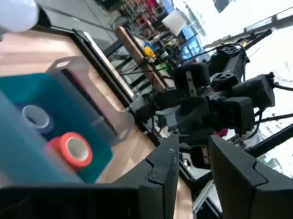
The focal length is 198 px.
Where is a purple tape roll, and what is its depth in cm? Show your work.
Location: (37, 115)
Endpoints: (23, 104), (49, 131)
Span in the image = sqrt((49 - 23)**2 + (131 - 104)**2) = 37 px
Physical span ~ 6.0 cm
Distance from the camera = focal length * physical span / span in the image = 198 * 6.0 / 37 = 32.1 cm
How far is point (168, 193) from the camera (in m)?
0.071
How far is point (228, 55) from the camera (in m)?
0.608
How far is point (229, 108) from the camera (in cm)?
32.9
